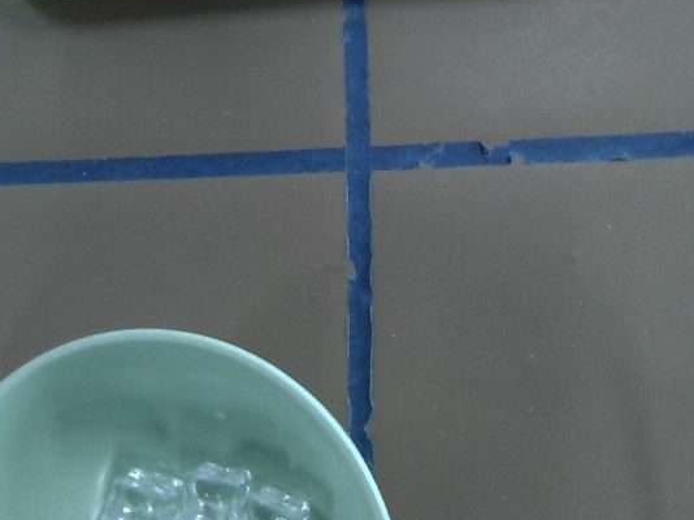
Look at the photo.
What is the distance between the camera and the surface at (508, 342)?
8.8 in
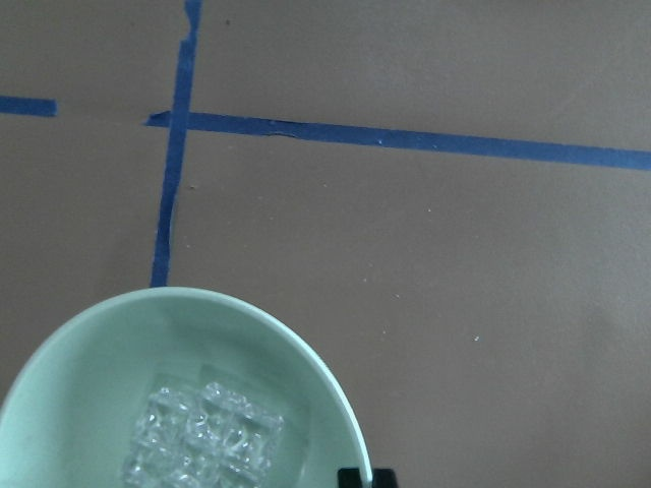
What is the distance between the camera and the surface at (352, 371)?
10.1 in
